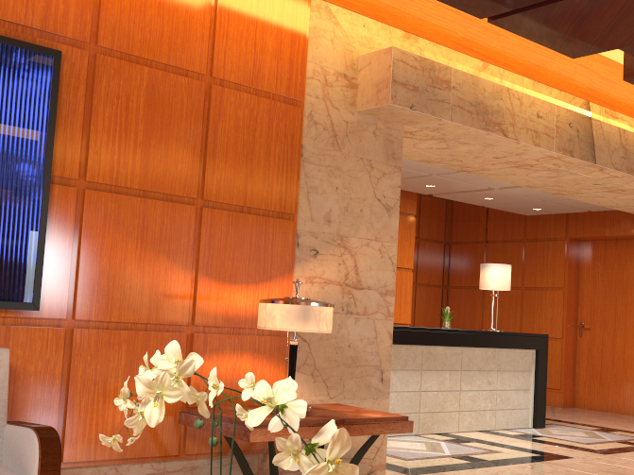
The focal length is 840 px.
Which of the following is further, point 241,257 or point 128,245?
point 241,257

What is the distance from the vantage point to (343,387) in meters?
6.10

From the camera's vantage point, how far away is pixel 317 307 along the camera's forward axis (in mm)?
4850

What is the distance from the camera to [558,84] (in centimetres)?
798

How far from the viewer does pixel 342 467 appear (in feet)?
5.82

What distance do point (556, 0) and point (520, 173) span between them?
3135 millimetres

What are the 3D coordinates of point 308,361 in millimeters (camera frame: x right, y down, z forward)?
(-61, 874, 5896)

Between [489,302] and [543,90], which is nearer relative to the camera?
[543,90]

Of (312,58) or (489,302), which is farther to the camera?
(489,302)

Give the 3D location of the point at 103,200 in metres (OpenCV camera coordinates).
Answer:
(-1.25, -0.21, 4.87)

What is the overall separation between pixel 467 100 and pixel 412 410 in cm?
371

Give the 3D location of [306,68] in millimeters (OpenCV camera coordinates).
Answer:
(-75, -1203, 5974)

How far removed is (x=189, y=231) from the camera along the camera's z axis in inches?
206

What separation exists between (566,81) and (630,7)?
270cm

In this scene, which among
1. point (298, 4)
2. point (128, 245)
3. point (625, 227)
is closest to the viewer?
point (128, 245)

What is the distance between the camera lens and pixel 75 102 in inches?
188

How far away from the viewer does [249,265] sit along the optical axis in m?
5.54

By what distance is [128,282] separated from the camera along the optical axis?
4958mm

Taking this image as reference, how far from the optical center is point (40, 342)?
4597mm

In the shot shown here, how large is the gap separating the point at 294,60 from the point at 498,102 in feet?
6.24

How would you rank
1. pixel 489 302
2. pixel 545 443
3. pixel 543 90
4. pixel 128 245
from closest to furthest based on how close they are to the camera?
pixel 128 245, pixel 543 90, pixel 545 443, pixel 489 302

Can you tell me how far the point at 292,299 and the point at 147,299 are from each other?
2.93ft

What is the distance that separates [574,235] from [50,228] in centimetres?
1025
